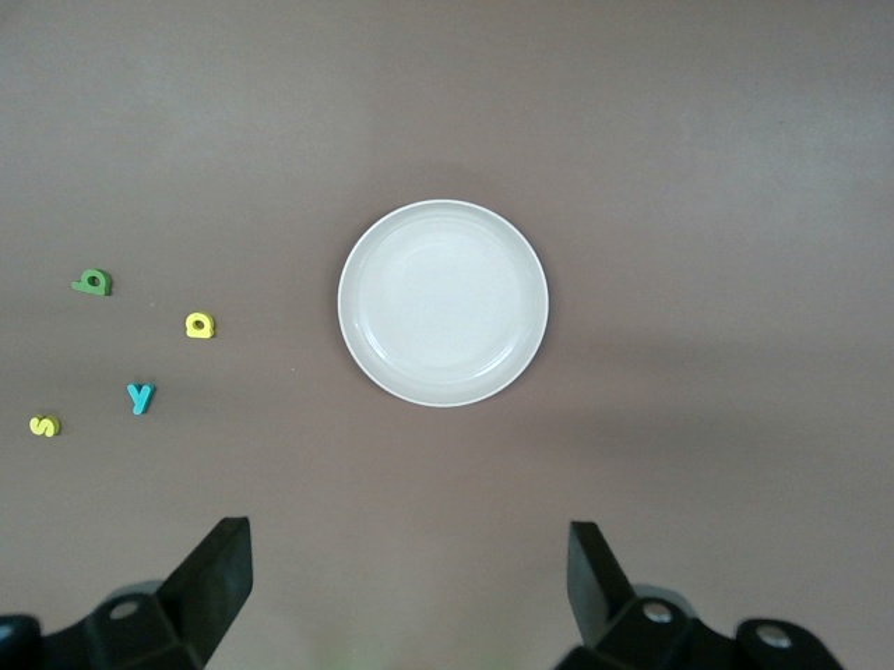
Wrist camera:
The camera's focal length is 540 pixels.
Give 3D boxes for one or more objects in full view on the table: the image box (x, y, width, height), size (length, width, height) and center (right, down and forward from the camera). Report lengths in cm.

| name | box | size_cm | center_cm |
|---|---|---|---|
| white plate | [338, 200, 211, 206] | [19.3, 19.3, 1.8] | [-0.4, -2.8, 52.3] |

